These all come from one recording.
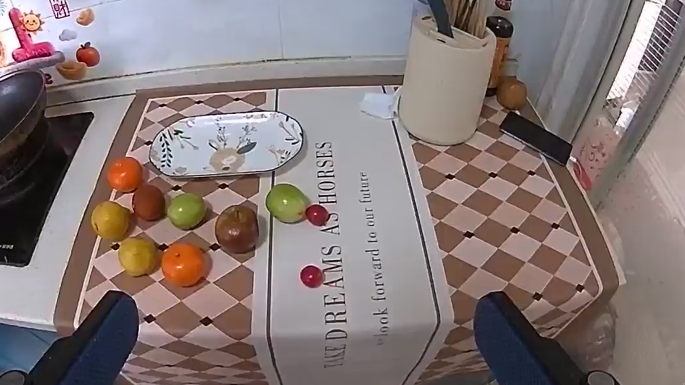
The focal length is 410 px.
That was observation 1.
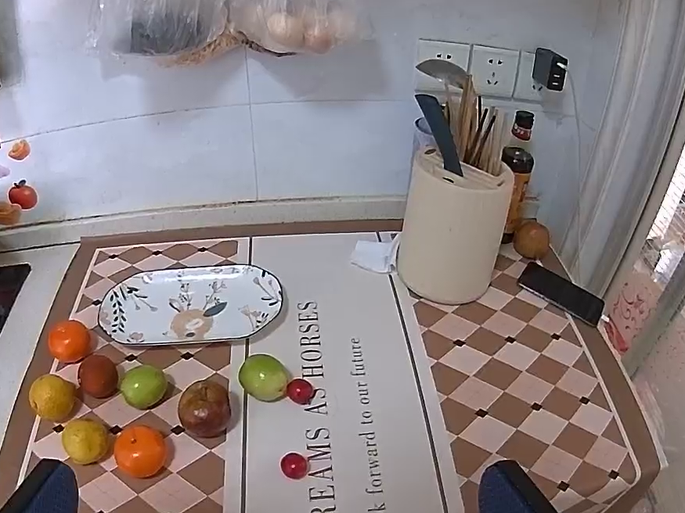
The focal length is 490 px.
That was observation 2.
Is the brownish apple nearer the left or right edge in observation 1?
Left.
